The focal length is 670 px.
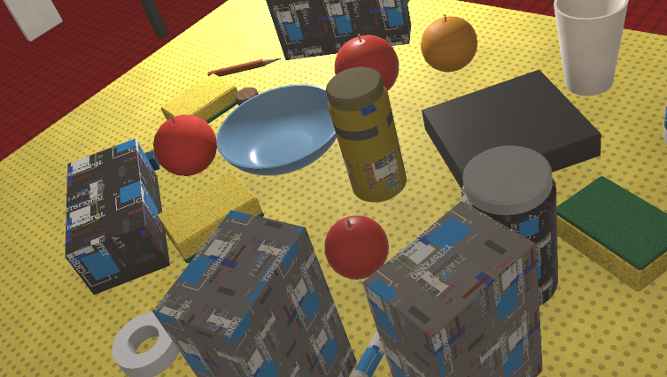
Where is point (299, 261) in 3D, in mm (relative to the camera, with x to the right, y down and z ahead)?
(-24, 52, 478)

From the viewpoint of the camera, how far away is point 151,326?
656 mm

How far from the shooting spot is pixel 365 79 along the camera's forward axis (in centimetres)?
65.5

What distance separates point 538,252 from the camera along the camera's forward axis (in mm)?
538

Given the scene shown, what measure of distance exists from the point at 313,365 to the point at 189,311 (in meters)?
0.12

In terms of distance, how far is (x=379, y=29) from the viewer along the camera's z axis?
0.94 m

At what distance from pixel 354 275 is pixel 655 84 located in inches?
16.49

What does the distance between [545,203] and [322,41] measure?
0.53 metres

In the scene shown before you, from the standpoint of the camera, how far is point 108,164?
0.79m

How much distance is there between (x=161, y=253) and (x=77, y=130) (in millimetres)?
365

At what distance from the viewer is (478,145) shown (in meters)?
0.71

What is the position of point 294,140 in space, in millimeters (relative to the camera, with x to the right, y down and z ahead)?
(-49, -60, 841)

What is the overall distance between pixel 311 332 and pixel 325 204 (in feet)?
0.83

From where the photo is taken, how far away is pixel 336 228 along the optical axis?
639mm

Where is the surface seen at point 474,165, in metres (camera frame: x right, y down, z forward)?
(0.112, -0.019, 0.538)

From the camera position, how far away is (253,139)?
855mm

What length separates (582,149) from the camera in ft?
2.27

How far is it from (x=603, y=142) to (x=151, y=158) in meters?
0.54
